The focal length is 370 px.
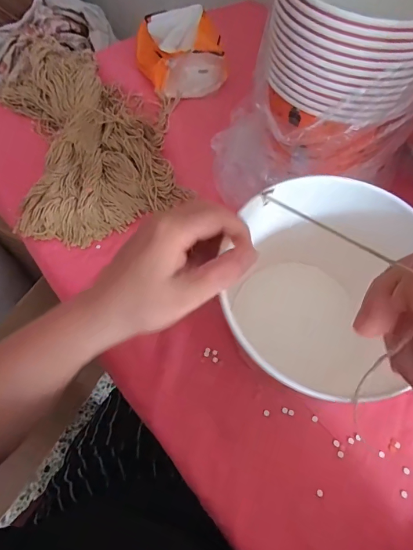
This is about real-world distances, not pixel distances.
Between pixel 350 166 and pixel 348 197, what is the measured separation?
5.77 inches

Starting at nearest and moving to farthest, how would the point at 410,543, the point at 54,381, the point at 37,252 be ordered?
the point at 54,381
the point at 410,543
the point at 37,252

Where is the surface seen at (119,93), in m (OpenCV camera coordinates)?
(-0.134, -0.279, 0.565)

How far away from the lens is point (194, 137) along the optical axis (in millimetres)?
506

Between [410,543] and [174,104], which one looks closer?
[410,543]

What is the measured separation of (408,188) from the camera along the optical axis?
50.3 centimetres

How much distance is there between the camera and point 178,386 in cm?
34.9

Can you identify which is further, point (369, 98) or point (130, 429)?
point (130, 429)

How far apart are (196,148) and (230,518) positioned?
421 millimetres

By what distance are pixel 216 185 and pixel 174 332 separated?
0.19 metres

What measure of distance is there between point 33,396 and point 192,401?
14.3 centimetres

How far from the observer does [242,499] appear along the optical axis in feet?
1.02

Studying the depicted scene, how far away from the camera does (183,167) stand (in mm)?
486

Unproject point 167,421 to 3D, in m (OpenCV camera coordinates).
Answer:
(-0.036, 0.135, 0.336)

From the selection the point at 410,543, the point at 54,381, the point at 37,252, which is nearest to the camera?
the point at 54,381

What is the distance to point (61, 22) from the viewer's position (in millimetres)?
963

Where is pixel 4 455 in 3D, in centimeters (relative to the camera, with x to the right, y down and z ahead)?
(-17.2, 15.4, 31.0)

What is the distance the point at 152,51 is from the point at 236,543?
2.199 ft

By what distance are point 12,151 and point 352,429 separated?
25.99 inches

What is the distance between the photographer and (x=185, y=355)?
0.36 m

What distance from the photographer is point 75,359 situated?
0.824ft

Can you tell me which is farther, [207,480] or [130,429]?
[130,429]

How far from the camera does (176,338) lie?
0.37m
